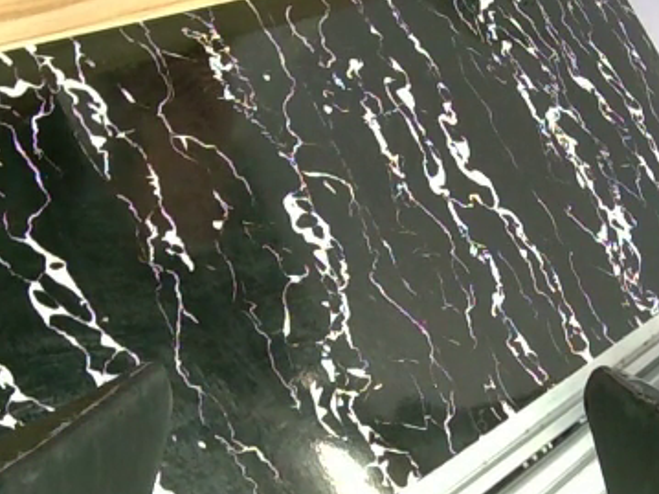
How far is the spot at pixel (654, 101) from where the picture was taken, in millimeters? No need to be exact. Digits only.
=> 774
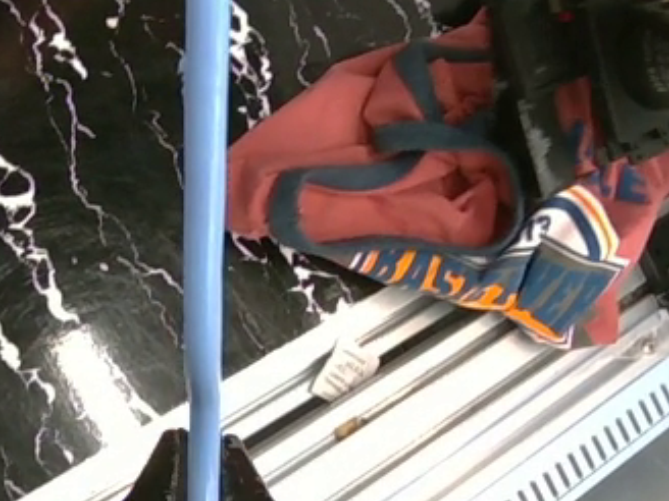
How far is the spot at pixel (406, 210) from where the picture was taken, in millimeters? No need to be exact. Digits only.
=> 446
